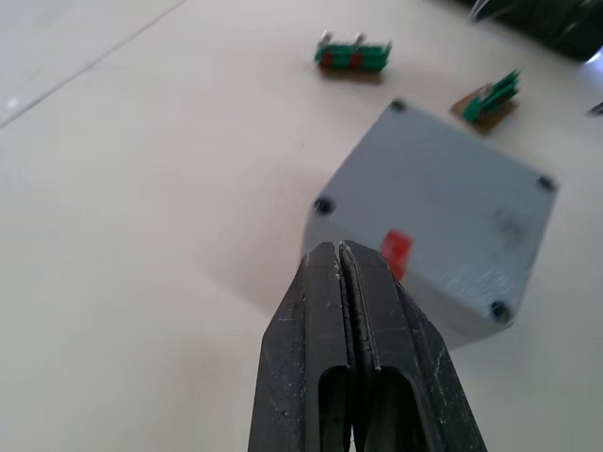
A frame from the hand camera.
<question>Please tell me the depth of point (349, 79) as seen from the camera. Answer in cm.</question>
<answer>Approximately 24.1 centimetres</answer>
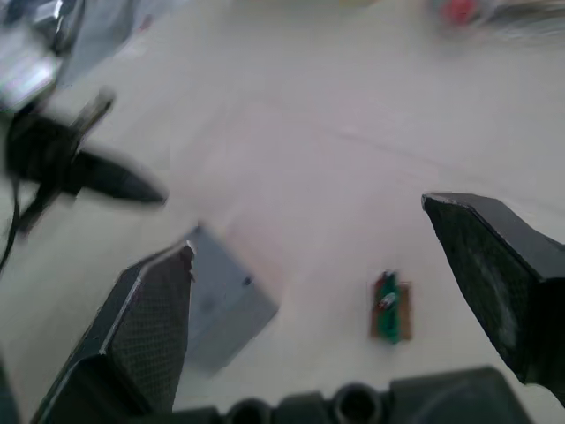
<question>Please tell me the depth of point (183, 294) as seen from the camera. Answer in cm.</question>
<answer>Approximately 9.3 centimetres</answer>
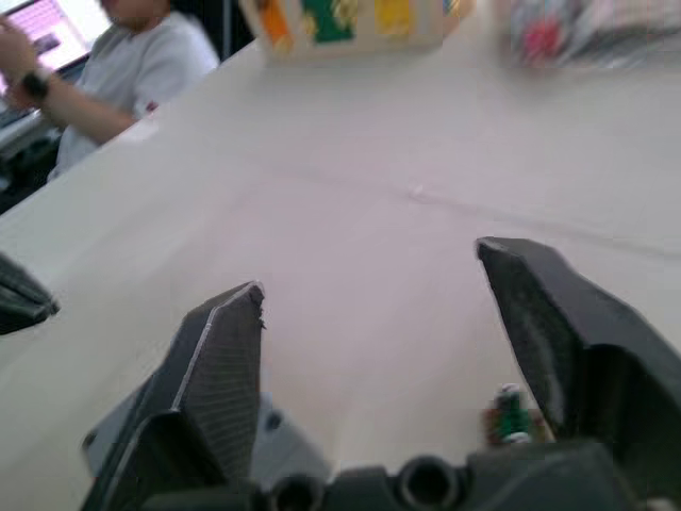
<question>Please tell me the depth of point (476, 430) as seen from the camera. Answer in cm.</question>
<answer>Approximately 17.2 centimetres</answer>
